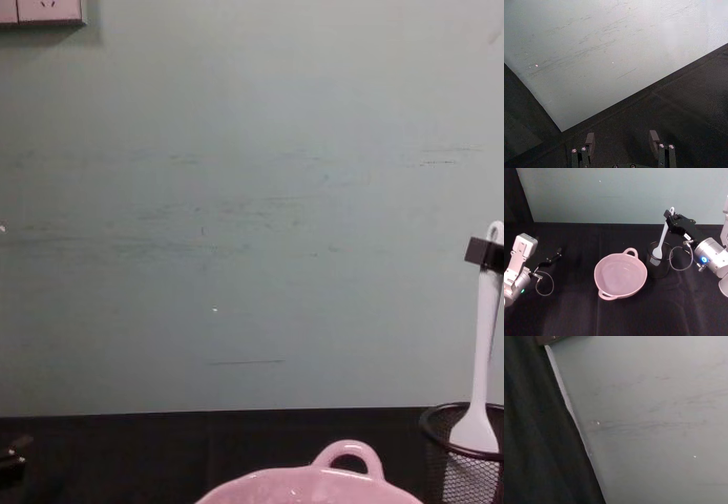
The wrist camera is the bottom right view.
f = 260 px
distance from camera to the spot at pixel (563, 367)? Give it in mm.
roughly 926 millimetres
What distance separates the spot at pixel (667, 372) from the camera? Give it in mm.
roughly 707 millimetres
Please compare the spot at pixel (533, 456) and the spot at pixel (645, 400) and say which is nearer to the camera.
the spot at pixel (645, 400)
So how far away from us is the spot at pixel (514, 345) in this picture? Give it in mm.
roughly 885 millimetres
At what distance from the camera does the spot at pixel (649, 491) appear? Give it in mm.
roughly 889 millimetres
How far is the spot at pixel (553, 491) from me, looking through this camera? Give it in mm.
roughly 971 millimetres
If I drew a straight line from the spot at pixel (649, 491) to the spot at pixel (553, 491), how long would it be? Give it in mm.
roughly 349 millimetres
